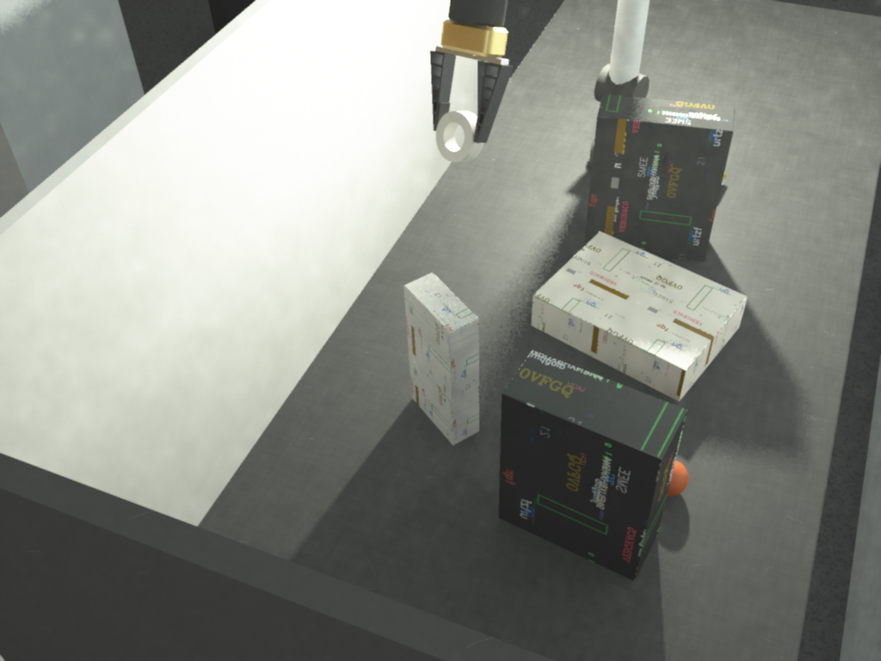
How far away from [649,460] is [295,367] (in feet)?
3.283

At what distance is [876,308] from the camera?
216.6cm

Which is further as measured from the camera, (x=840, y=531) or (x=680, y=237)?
(x=840, y=531)

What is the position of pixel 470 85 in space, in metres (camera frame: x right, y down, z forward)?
(0.069, -0.570, 2.218)

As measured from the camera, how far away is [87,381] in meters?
1.180

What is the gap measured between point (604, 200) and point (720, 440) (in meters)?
0.369

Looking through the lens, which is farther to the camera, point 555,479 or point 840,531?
point 840,531

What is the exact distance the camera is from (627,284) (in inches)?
47.49

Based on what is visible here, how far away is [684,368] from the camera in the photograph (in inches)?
43.38

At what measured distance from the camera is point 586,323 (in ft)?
3.819

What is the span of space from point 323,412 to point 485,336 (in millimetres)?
233

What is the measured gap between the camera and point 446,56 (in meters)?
1.059

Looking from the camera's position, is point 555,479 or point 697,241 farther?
point 697,241

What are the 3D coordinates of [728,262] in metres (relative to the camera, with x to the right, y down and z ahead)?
(0.397, -0.094, 1.314)

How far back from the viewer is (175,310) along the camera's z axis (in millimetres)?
1320

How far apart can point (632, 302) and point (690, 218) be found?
173 mm

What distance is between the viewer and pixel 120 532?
1.687 ft
